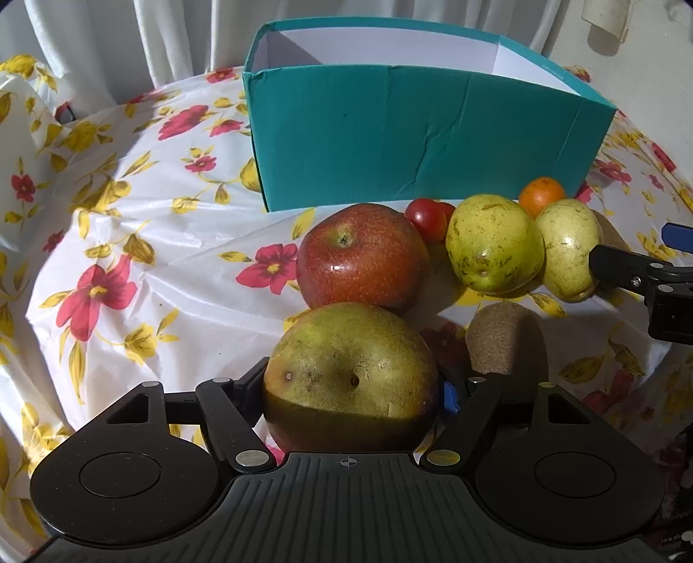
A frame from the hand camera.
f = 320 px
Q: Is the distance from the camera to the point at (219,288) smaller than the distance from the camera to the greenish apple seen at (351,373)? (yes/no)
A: no
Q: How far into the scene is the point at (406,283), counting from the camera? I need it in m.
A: 0.144 metres
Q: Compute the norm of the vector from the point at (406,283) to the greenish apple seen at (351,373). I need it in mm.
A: 58 millimetres
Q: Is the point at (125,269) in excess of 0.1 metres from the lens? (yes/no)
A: yes
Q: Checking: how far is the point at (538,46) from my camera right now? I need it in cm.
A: 49.8 centimetres
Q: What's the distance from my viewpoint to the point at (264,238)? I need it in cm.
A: 21.2 centimetres
